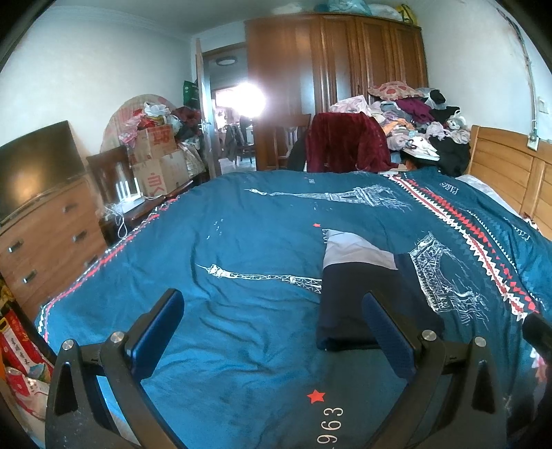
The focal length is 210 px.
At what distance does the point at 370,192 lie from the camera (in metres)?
1.02

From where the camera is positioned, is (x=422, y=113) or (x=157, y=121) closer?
(x=422, y=113)

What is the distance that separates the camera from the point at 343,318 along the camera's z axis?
1.241ft

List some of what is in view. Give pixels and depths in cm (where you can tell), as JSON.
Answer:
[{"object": "TV", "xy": [40, 167]}, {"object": "bedspread", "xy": [242, 242], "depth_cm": 67.9}]

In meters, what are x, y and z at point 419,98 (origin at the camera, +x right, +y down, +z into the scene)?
(1.368, -1.260, 1.359)

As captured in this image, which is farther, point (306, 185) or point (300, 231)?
point (306, 185)

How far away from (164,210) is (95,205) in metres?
0.92

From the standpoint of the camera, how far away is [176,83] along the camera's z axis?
6.807 feet

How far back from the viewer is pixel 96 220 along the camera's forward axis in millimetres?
1007

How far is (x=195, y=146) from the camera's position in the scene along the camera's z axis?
2.26 meters

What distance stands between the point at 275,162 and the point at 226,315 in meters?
2.04

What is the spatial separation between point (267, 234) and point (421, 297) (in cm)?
51.2

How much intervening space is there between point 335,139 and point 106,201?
1.94m

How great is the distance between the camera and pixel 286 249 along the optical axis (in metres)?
0.65

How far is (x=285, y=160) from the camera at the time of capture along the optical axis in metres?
2.10

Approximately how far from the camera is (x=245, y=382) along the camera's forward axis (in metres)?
0.29

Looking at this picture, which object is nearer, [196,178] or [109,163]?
[109,163]

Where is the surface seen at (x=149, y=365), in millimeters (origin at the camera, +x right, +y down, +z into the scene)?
(-53, 56, 64)
